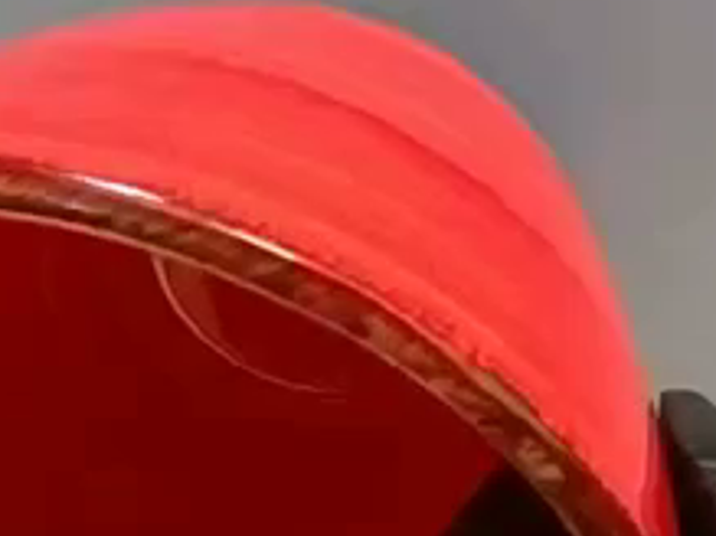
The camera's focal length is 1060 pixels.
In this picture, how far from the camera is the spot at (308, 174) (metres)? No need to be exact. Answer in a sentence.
The spot at (308, 174) sits about 0.08 meters away.
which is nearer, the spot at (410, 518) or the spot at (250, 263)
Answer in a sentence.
The spot at (250, 263) is nearer the lens.
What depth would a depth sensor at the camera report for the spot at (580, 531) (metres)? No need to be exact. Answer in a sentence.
That's 0.07 meters.
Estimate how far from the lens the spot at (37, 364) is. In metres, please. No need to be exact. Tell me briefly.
About 0.14 meters from the camera.
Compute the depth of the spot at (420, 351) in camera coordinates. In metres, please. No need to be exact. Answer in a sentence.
I'd estimate 0.07 meters.
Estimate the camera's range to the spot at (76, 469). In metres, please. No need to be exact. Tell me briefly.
Roughly 0.14 meters from the viewpoint.
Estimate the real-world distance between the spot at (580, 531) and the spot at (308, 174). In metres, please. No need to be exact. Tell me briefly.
About 0.03 meters apart.
